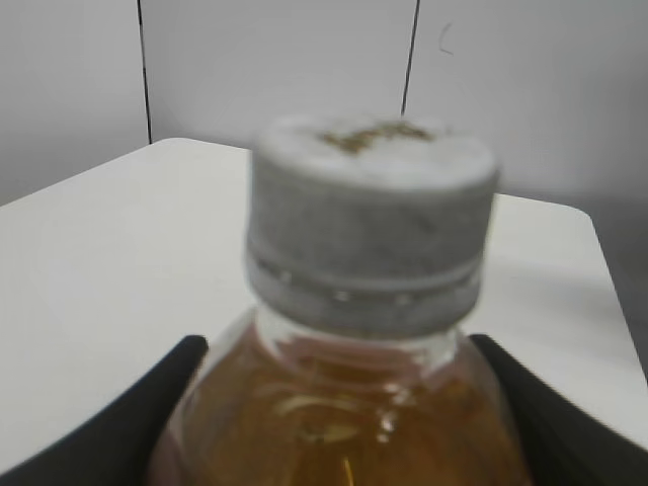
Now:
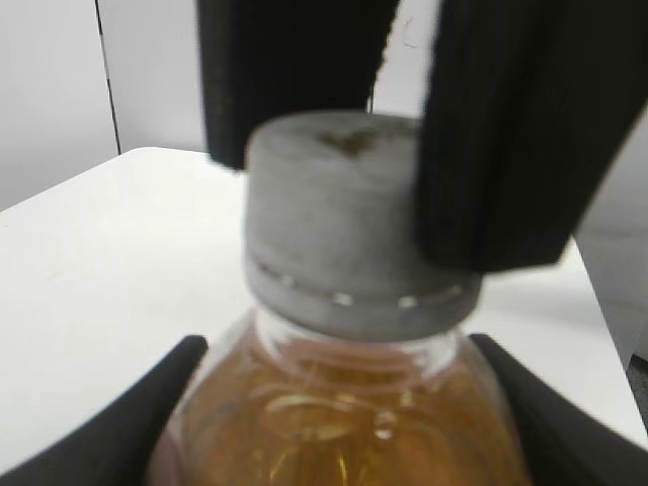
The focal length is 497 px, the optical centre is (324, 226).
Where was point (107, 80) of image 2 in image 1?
[143, 69]
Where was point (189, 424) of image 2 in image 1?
on the gripper
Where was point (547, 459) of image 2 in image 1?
on the gripper
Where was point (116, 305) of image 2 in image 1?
[134, 292]
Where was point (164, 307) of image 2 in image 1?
[180, 298]
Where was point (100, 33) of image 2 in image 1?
[140, 24]
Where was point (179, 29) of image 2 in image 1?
[216, 24]
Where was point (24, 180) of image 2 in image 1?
[56, 163]
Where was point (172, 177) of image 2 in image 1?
[198, 170]
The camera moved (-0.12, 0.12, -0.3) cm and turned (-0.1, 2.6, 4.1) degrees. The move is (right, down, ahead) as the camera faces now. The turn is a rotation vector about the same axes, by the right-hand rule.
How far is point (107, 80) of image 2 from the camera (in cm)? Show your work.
Match in image 1: (143, 69)
Lens distortion: small
Corrected for the turn = (143, 69) rotated by (0.1, -2.6, -4.1) degrees = (106, 80)
Disparity in x = 106 - 107 = -1 px, too small to triangulate
Estimated depth ≈ 57.8 cm
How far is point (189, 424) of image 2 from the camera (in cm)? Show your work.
Match in image 1: it moves with the camera, so can't triangulate
Estimated depth ≈ 10.2 cm
